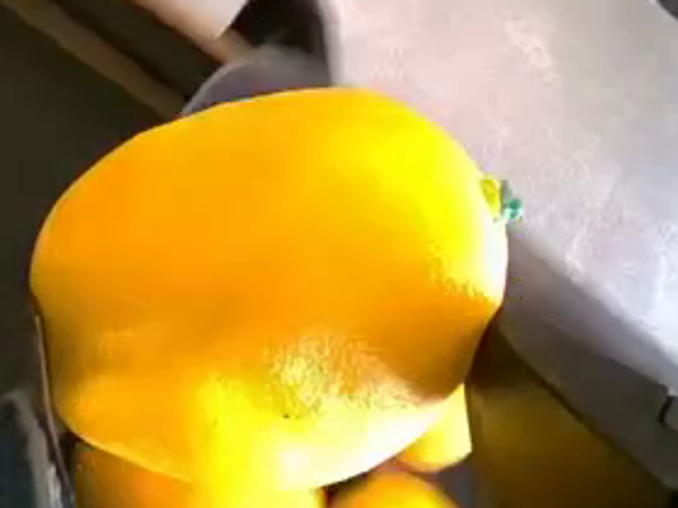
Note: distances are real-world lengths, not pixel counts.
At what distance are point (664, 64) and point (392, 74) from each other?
2.261 feet

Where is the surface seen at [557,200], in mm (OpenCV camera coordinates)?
(401, -102, 1527)

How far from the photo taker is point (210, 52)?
11.08 inches

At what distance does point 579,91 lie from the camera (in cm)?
161.3

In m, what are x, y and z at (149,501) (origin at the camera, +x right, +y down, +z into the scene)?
(-0.048, 0.062, 0.196)

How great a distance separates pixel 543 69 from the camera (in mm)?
1580

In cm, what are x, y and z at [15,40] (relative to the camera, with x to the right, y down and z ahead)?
(-11.4, -7.6, 26.5)

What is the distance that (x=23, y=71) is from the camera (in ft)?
0.864

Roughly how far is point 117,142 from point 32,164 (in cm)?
3.1

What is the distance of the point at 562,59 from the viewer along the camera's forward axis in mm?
1611

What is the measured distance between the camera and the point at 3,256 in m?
0.250

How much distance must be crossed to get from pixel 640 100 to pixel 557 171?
29.8 cm

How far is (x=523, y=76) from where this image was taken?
5.097 ft

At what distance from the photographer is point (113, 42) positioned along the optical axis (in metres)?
0.277

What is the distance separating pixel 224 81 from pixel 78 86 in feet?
0.270

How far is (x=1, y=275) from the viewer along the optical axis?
248mm
